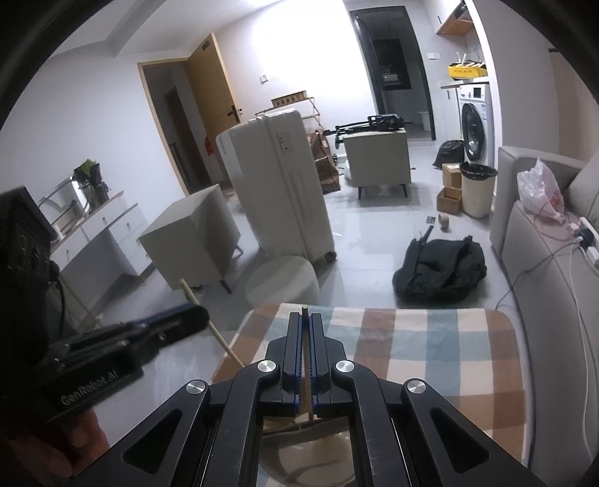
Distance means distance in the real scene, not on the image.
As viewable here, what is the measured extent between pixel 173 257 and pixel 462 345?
114.7 centimetres

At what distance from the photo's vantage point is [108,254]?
4.971 feet

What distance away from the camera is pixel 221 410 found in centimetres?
6.2

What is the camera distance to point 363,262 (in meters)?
1.099

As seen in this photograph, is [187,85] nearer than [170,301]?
No

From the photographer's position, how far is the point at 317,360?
8.4 centimetres

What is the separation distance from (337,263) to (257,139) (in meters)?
0.688

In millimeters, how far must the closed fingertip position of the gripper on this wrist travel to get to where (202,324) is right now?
72

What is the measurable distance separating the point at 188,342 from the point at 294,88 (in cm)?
265.5

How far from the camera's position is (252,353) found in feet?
1.411

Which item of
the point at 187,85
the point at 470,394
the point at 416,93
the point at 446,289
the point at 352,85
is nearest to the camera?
the point at 470,394

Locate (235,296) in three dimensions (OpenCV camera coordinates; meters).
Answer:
(-0.358, 0.182, 1.131)

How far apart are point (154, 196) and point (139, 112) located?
986 mm

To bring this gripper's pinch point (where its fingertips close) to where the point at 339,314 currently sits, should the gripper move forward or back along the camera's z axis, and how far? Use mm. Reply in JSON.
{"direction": "forward", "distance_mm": 327}

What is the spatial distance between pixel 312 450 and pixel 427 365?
0.236 metres

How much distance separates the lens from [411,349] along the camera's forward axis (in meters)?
0.350

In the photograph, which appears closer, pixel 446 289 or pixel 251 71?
pixel 446 289

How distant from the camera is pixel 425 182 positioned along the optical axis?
5.327 ft

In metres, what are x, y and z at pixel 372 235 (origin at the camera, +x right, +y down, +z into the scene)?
(0.376, -0.140, 1.254)

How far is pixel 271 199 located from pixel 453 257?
77.1 cm

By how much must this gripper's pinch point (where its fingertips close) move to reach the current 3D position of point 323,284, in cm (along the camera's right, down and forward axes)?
(7.9, 7.5, 92.0)

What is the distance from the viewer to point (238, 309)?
1.042 metres

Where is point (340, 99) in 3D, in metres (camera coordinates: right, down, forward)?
(0.381, -1.783, 2.081)

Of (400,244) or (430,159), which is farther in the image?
(430,159)

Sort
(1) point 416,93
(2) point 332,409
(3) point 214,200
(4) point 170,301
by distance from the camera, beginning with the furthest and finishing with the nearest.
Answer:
1. (1) point 416,93
2. (4) point 170,301
3. (3) point 214,200
4. (2) point 332,409

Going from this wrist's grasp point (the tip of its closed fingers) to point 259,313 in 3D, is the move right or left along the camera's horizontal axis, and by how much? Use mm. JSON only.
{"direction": "left", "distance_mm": 108}

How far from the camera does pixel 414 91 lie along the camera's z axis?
3101 millimetres
